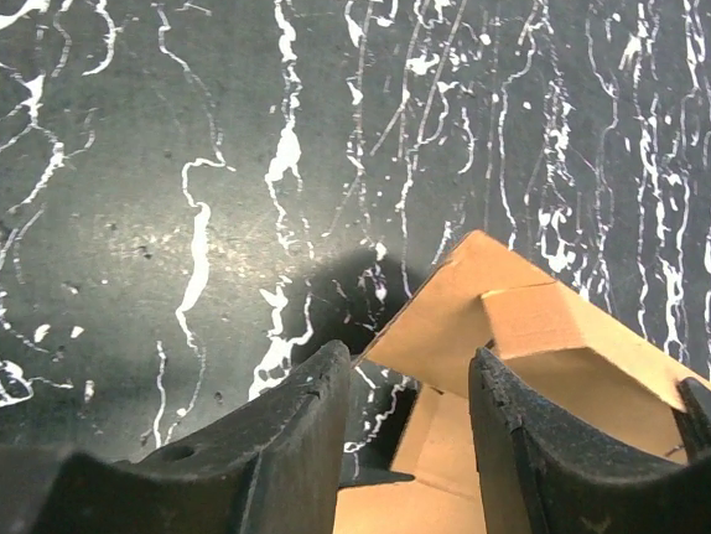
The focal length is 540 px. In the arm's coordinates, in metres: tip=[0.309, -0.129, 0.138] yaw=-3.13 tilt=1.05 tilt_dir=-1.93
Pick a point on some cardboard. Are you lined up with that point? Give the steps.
Cardboard: at (488, 299)
Spot straight below the gripper: (268, 342)
Gap right in the image ≈ 0.080 m
Gap up in the image ≈ 0.020 m
Image right, in the arm's axes = (cos(yaw), sin(yaw)) = (cos(-3.13), sin(-3.13)) = (-1.000, -0.012)
Image up, in the arm's axes = (-sin(yaw), cos(yaw)) = (0.012, -1.000)
Move = gap right × image right + gap up × image up = 0.080 × (-1.000, -0.012) + 0.020 × (0.012, -1.000) = (-0.080, -0.021) m
Target = tip + move = (0.309, -0.129) + (-0.080, -0.021) = (0.229, -0.150) m
Length of the move = √((-0.080)² + (-0.021)²) = 0.083 m
Lined up (within 0.02 m)? 0.083 ≥ 0.02, so no
